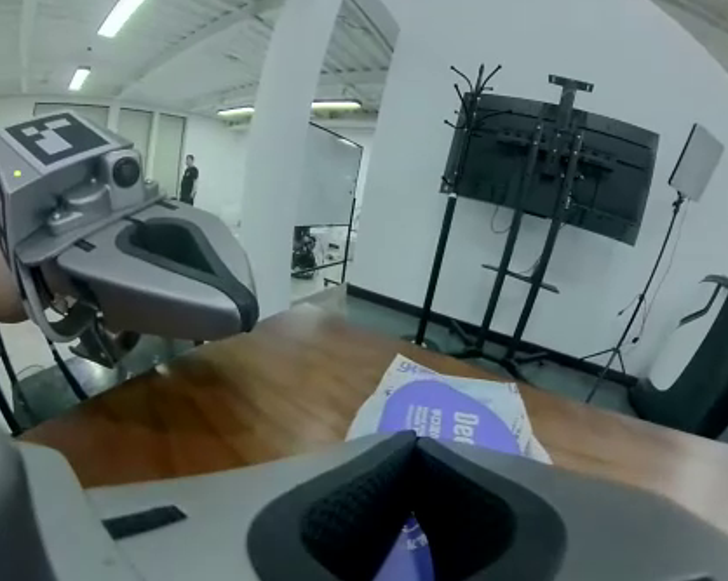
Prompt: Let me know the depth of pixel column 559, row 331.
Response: roughly 1.54 meters

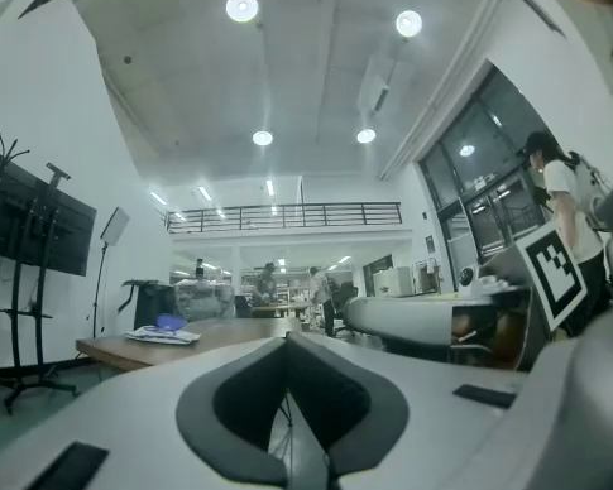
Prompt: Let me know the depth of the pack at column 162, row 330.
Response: roughly 0.46 meters

